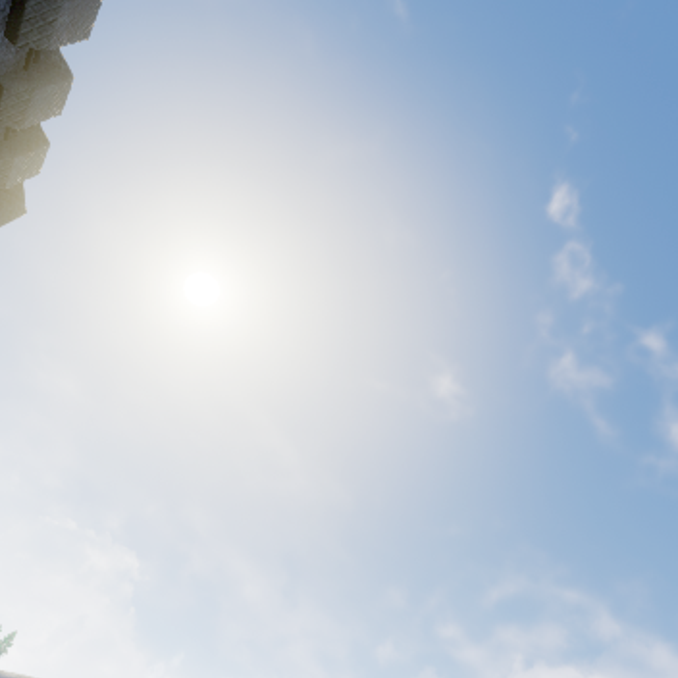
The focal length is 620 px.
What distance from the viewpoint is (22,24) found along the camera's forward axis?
1508 centimetres

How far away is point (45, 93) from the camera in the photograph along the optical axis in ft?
56.5

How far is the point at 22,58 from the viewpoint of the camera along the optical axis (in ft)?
54.4

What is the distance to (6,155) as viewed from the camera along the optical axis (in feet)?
60.8

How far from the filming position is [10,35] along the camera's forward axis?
50.5 feet
